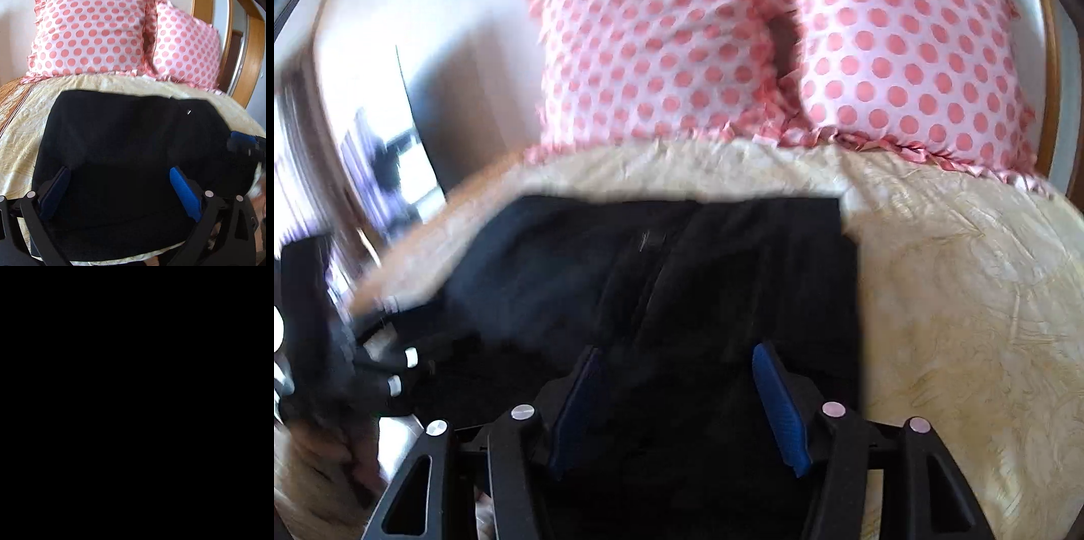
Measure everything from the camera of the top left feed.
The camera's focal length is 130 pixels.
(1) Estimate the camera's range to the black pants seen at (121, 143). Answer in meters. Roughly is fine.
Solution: 0.14 meters
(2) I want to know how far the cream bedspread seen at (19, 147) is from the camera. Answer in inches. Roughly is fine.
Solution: 5 inches
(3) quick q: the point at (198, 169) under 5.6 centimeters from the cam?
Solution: no
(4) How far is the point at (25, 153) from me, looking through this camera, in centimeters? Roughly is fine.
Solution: 12 centimeters
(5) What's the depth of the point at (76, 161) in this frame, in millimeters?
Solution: 118 millimeters
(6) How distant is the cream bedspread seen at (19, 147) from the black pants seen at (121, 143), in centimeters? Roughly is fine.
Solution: 15 centimeters
